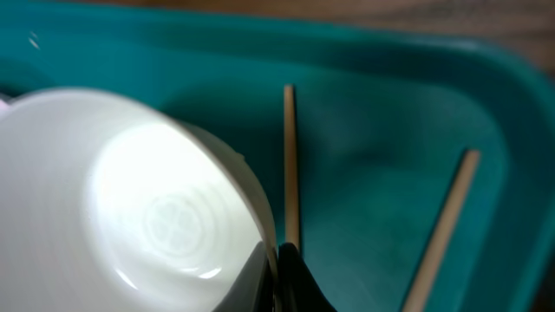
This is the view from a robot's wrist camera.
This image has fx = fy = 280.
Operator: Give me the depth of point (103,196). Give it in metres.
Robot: Approx. 0.125 metres.
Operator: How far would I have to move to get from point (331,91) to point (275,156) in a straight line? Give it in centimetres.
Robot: Approx. 3.9 centimetres.
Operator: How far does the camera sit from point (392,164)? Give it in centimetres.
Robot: Approx. 11.8 centimetres.
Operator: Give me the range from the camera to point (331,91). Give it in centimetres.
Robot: Approx. 12.1 centimetres.
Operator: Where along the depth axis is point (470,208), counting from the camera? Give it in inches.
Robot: Approx. 4.3 inches.
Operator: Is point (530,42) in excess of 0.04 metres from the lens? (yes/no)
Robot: Yes.
